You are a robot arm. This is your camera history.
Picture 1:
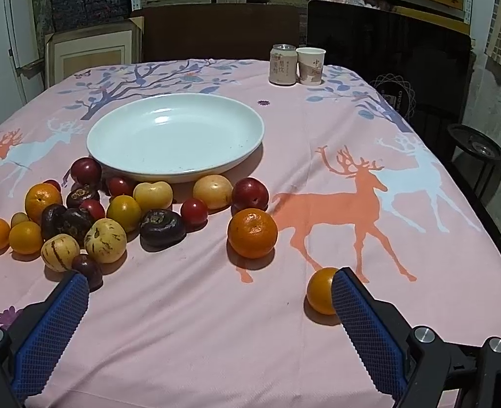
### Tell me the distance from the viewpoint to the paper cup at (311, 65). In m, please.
approx. 0.641 m

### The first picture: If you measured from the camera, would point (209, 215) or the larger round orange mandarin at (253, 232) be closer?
the larger round orange mandarin at (253, 232)

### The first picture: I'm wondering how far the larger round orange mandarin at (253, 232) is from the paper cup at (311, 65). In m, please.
approx. 0.531 m

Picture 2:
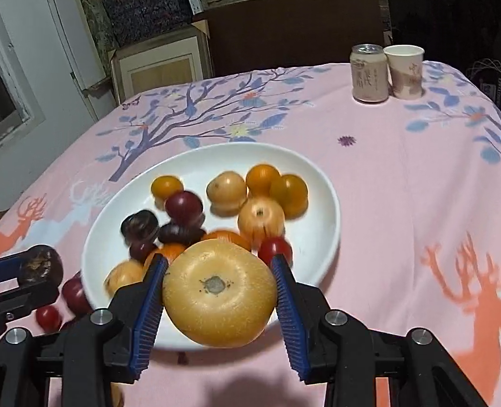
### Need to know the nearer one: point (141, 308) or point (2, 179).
point (141, 308)

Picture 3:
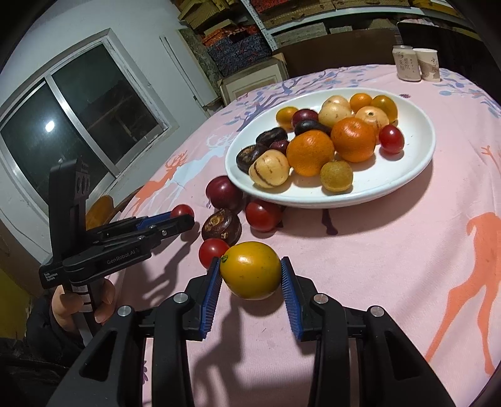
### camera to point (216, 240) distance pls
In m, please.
approx. 0.160 m

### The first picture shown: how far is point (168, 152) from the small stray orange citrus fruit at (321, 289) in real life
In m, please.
approx. 0.283 m

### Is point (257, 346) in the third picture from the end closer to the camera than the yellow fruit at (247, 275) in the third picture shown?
no

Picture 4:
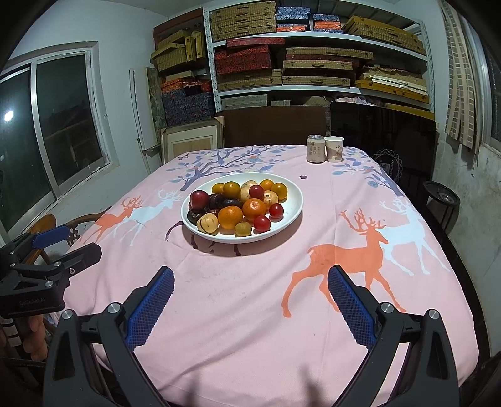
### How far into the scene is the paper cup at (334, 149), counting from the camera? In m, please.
approx. 0.586 m

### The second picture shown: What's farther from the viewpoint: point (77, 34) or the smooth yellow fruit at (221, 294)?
point (77, 34)

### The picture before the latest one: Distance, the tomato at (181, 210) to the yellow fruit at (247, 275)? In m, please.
approx. 0.134 m

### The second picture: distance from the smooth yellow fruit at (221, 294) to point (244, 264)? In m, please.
approx. 0.014 m

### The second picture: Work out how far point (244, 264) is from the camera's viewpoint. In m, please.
approx. 0.104 m

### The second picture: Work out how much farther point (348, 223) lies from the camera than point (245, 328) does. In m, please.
approx. 0.184 m

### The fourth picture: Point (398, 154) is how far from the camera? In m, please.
approx. 1.153 m

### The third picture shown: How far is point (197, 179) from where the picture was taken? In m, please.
approx. 0.311 m

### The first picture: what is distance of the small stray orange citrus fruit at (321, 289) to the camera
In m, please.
approx. 0.222 m

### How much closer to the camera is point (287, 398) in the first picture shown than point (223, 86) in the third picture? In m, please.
1.220 m

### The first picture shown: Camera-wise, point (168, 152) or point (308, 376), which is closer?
point (308, 376)

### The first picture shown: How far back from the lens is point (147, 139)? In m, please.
approx. 0.434 m

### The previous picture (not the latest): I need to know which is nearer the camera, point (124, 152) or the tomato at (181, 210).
the tomato at (181, 210)

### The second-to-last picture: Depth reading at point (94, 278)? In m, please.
approx. 0.108 m

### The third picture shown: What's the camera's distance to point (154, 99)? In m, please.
approx. 1.141 m

